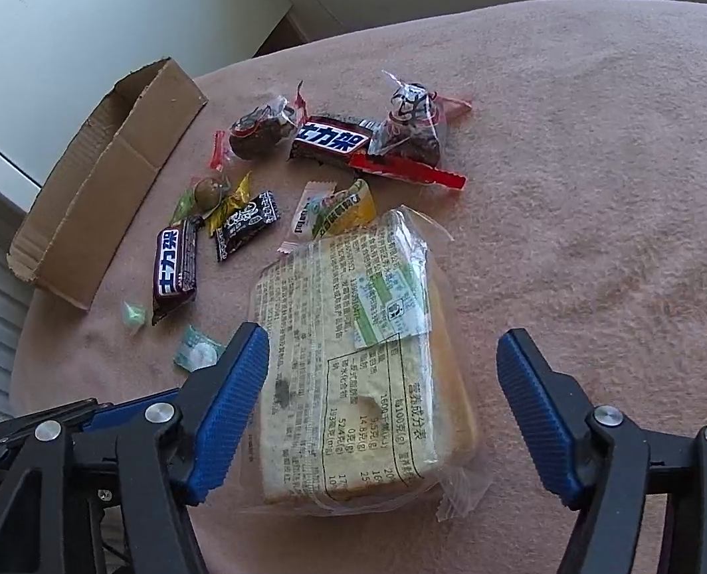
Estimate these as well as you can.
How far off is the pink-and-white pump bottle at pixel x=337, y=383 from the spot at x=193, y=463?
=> This photo doesn't show any pink-and-white pump bottle.
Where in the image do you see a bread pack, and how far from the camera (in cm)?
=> x=369, y=373, 13.3 cm
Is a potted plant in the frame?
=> Nope.
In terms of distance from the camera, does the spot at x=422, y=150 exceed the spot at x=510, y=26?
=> Nope.
